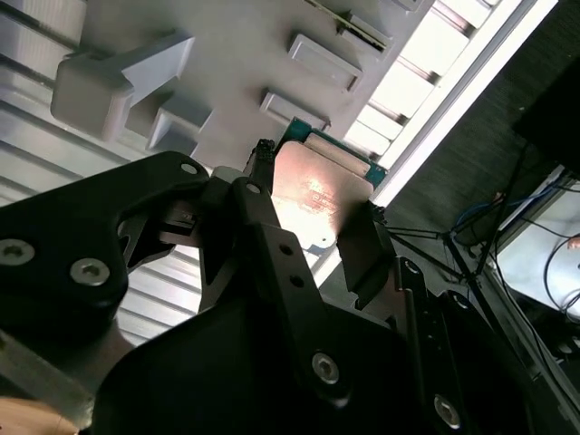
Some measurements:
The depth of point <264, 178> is 12 cm.
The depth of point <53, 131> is 32 cm.
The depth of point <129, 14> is 26 cm.
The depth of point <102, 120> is 16 cm.
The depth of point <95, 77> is 15 cm.
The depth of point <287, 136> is 14 cm.
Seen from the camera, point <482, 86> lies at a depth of 29 cm.
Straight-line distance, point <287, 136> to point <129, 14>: 21 cm.
